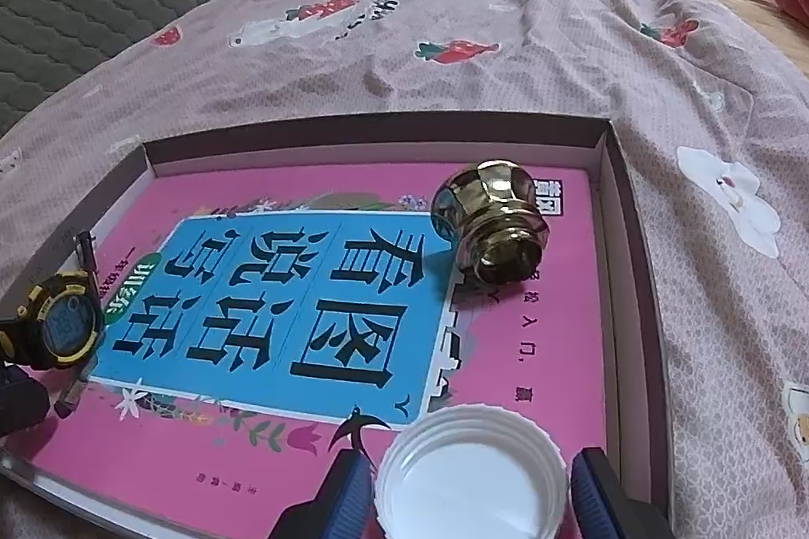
[request] Do you see a white bottle cap anywhere? True or false?
[reply] True
[request] Any idea how wide the brass knob is? Reply in plain English.
[reply] The width of the brass knob is 3.7 centimetres.
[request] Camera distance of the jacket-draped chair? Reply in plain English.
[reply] I don't see a jacket-draped chair.
